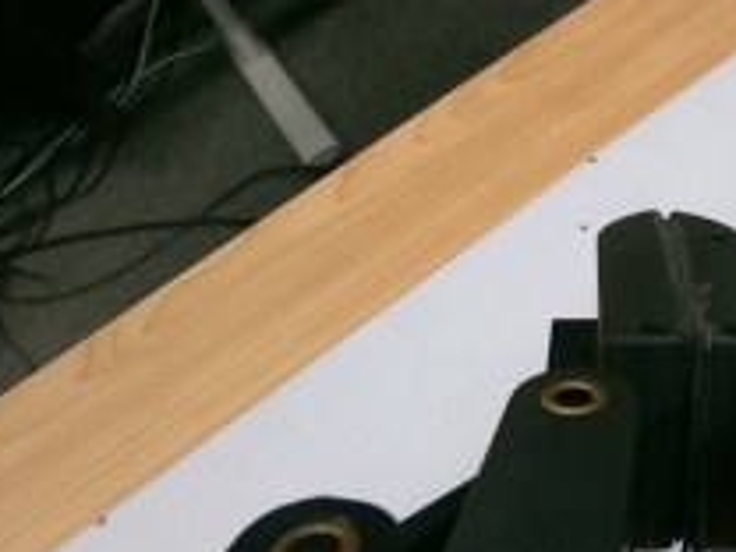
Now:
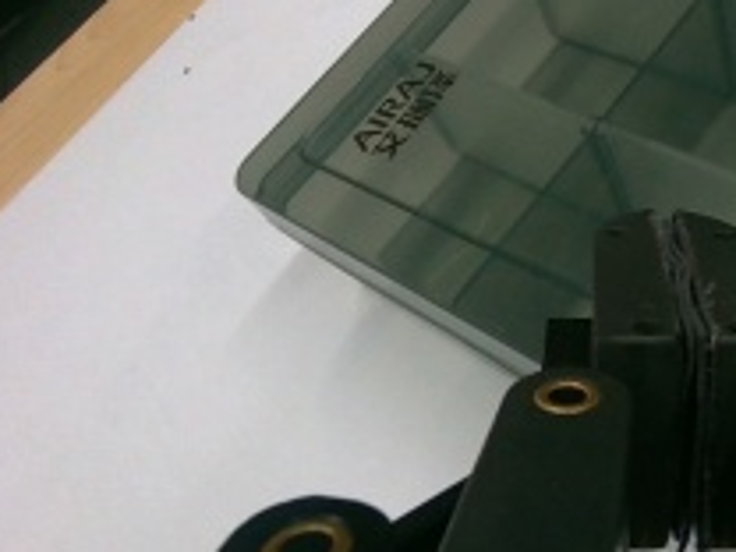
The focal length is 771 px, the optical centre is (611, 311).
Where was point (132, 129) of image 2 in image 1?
[518, 275]
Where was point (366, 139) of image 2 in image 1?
out of view
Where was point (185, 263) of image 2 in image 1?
hidden
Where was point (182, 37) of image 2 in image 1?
[580, 180]
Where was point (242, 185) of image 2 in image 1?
out of view
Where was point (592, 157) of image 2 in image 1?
out of view
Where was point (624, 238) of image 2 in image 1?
on the gripper
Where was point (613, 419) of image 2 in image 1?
on the gripper
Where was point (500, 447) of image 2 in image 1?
on the gripper
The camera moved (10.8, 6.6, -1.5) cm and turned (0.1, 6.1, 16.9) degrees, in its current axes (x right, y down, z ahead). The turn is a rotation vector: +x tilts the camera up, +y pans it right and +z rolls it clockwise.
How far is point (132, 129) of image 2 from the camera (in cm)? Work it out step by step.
In image 1: (518, 275)
Lens distortion: small
Corrected for the turn = (518, 275) rotated by (-0.1, -6.1, -16.9) degrees = (428, 317)
Parallax in x = 428 - 132 = 296 px
Pixels from centre = 428 - 611 = -183 px
Depth = (focal length · move right - pixels from centre · move ahead) / parallax = (771 · 10.8 - (-183) · (-1.5)) / 296 = (8326.8 - 274.5) / 296 = 8052.3 / 296 = 27.2 cm
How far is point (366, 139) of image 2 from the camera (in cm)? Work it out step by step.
In image 1: out of view, so can't triangulate
Depth ≈ 17.1 cm
